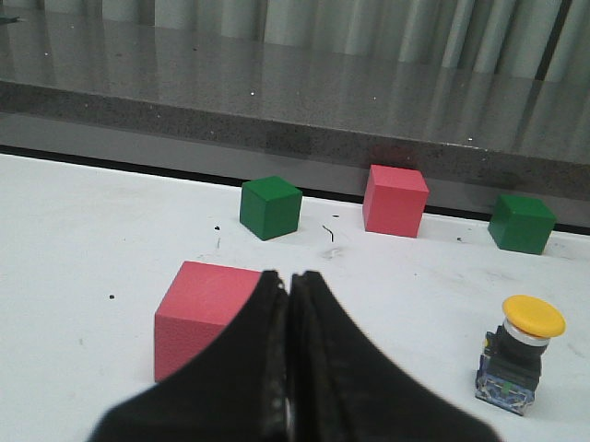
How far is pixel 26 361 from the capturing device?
30.7cm

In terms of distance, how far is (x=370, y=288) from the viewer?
42.5 cm

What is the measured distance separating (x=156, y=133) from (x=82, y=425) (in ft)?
1.219

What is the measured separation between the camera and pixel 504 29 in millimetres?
1086

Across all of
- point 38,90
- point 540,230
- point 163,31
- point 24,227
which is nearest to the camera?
point 24,227

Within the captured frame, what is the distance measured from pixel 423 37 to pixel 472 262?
78.1cm

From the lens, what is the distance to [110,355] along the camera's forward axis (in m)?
0.319

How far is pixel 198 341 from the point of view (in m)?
0.280

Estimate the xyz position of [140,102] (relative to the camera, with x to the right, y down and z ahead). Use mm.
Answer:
(-188, -118, 549)

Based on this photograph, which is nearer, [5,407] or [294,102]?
[5,407]

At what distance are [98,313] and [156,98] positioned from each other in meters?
0.297

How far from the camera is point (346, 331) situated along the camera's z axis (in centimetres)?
8.9

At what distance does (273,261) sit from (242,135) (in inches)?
7.29

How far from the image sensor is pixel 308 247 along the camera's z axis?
477 mm

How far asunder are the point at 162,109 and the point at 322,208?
9.01 inches

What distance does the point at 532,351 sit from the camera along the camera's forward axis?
294mm

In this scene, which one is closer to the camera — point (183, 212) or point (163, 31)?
point (183, 212)

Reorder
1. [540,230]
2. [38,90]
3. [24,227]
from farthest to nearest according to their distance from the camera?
[38,90], [540,230], [24,227]

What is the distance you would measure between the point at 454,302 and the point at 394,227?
118 mm

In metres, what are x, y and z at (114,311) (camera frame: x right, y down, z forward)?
(-0.143, 0.088, 0.359)

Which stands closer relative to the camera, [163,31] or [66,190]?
[66,190]

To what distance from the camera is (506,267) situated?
487 mm

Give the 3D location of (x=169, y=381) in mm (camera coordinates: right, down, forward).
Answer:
(-19, 27, 67)
